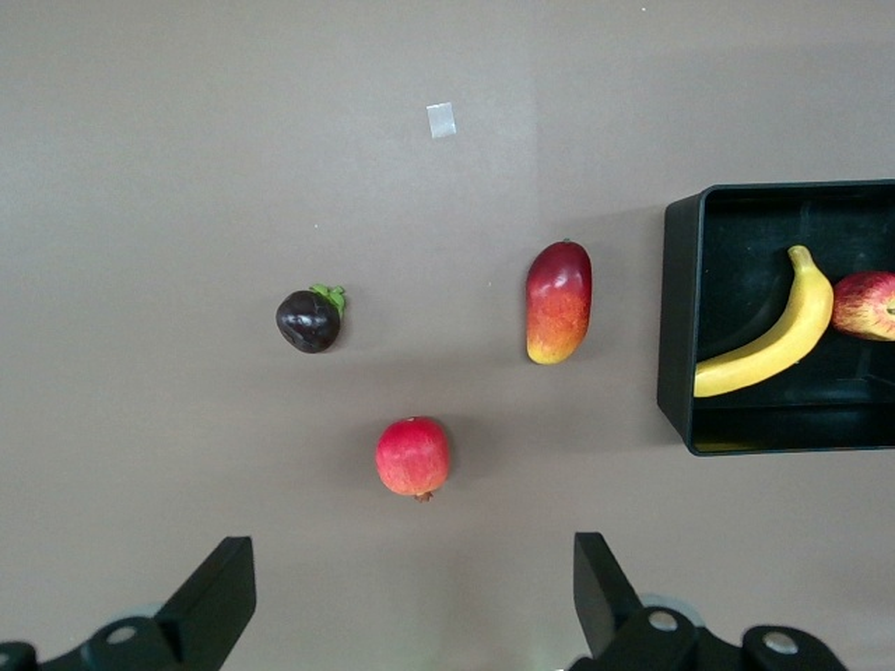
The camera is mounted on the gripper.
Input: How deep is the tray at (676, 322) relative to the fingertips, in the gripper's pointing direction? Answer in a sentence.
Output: The axial distance from the jaws to the tray is 0.359 meters.
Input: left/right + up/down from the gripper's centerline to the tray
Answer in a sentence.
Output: To line the gripper up with the tray, it should move 0.224 meters to the right and 0.050 meters up.
